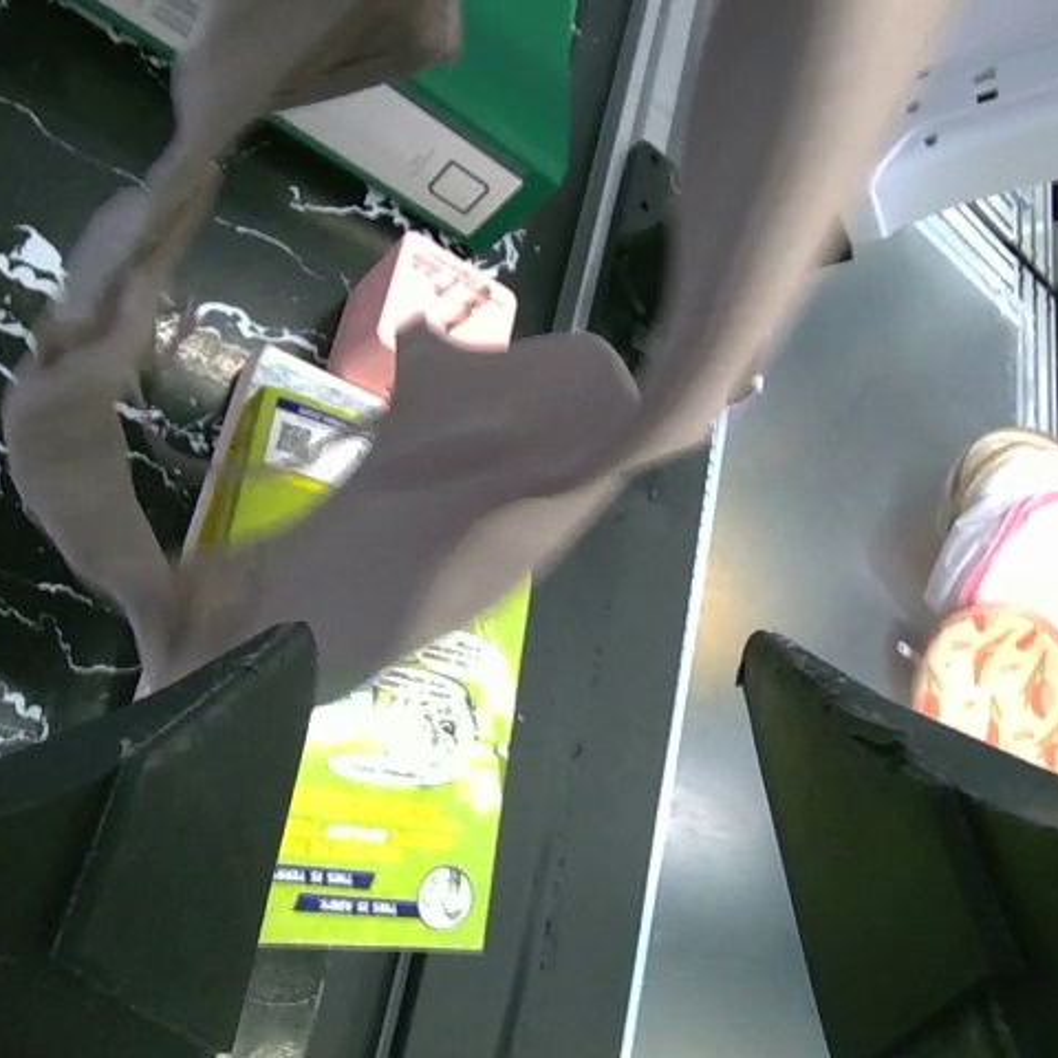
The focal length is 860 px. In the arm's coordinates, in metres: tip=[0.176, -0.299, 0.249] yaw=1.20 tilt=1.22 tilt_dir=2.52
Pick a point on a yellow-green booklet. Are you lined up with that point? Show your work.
Yellow-green booklet: at (395, 810)
Where the gripper would land if it went straight down: (187, 716)
Offset right in the picture ≈ 0.070 m
Offset up in the picture ≈ -0.034 m
Picture right, in the arm's axes = (cos(yaw), sin(yaw)) = (cos(1.20), sin(1.20)) = (0.362, 0.932)
Picture up, in the arm's axes = (-sin(yaw), cos(yaw)) = (-0.932, 0.362)
Move = offset right · picture right + offset up · picture up = 0.070 · (0.362, 0.932) + (-0.034) · (-0.932, 0.362) = (0.057, 0.053) m
Target = tip + move = (0.176, -0.299) + (0.057, 0.053) = (0.233, -0.246) m
Distance to move = √(0.057² + 0.053²) = 0.078 m
Lined up (within 0.02 m)? 0.078 ≥ 0.02, so no
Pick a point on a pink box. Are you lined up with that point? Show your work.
Pink box: at (419, 281)
Where the gripper would land if it went straight down: (187, 716)
Offset right in the picture ≈ 0.058 m
Offset up in the picture ≈ 0.181 m
Picture right, in the arm's axes = (cos(yaw), sin(yaw)) = (cos(1.20), sin(1.20)) = (0.362, 0.932)
Picture up, in the arm's axes = (-sin(yaw), cos(yaw)) = (-0.932, 0.362)
Move = offset right · picture right + offset up · picture up = 0.058 · (0.362, 0.932) + 0.181 · (-0.932, 0.362) = (-0.148, 0.120) m
Target = tip + move = (0.176, -0.299) + (-0.148, 0.120) = (0.028, -0.179) m
Distance to move = √((-0.148)² + 0.120²) = 0.191 m
Lined up (within 0.02 m)? 0.191 ≥ 0.02, so no
